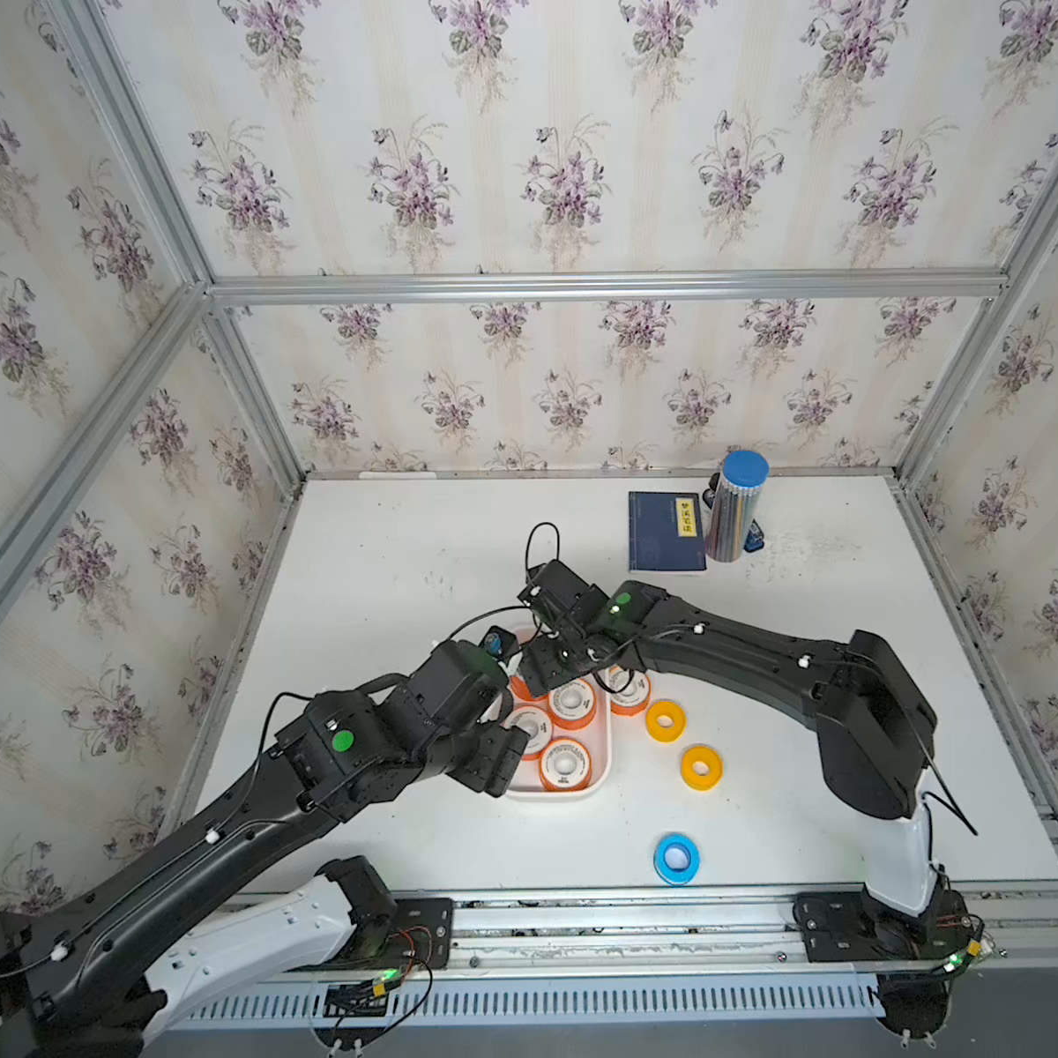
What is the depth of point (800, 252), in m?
0.969
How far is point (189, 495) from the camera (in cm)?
96.1
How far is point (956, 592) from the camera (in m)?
1.122
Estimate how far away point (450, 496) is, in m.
1.222
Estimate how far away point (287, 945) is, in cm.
56.7
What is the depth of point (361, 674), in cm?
53.7
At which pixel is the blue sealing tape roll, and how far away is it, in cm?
(676, 859), 80.0 cm
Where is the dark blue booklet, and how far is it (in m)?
(665, 528), 1.140 m
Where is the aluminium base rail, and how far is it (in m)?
(523, 957), 0.737 m
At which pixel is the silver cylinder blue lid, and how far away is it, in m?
(735, 514), 1.009 m
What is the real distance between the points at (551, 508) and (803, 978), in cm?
78.4
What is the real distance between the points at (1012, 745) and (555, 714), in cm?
65.2
